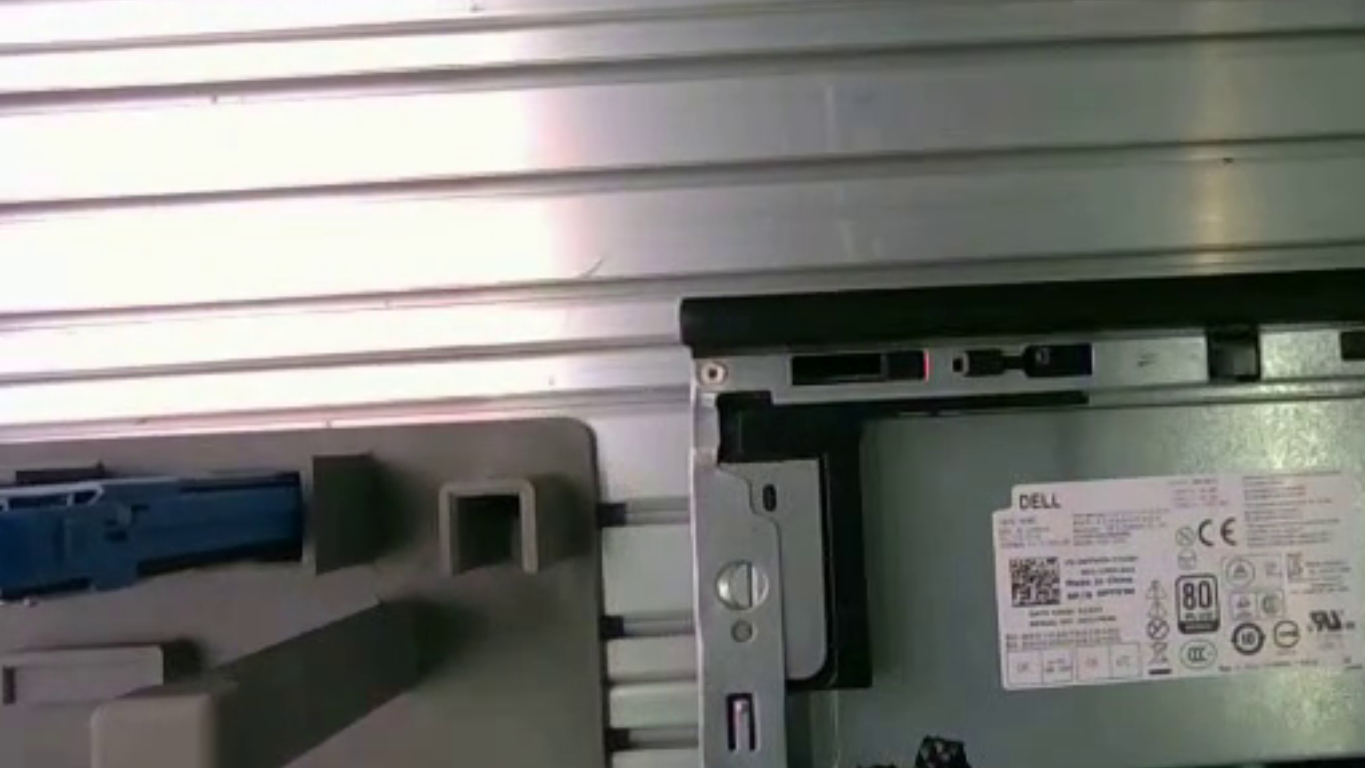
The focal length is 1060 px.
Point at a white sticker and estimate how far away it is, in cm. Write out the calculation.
Pixel: (1197, 573)
Opposite edges: (996, 589), (1356, 565)
Size in the image = √((1356 − 996)² + (589 − 565)²) = 361 px
Actual size ≈ 7.6 cm
Distance from the camera = focal length × actual size / size in the image = 1060 × 7.6 / 361 = 22.3 cm
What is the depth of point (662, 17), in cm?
37.9
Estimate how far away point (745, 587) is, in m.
0.206
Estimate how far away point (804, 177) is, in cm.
37.8
